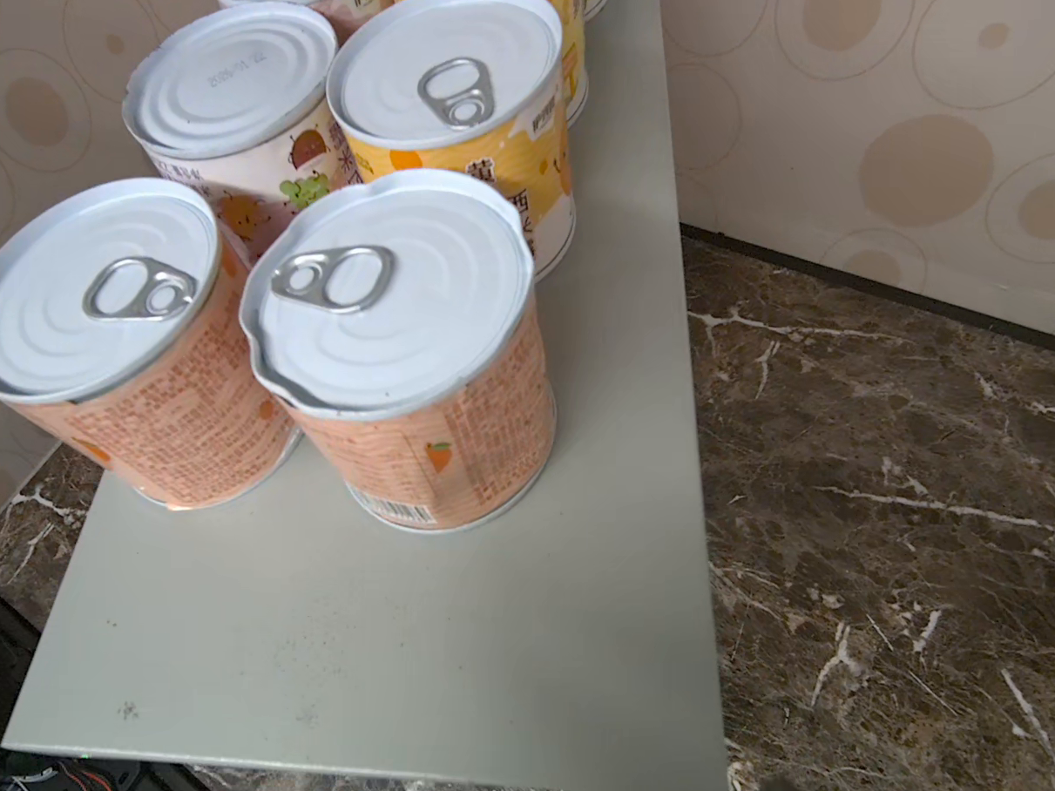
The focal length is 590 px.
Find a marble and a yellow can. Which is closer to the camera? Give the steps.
Marble: at (1018, 546), depth ≈ 48.5 cm
Yellow can: at (443, 92), depth ≈ 17.8 cm
Compare the depths: 17.8 < 48.5
Closer: yellow can
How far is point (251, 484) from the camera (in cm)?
19.8
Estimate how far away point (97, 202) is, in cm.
18.0
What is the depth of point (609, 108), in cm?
25.4
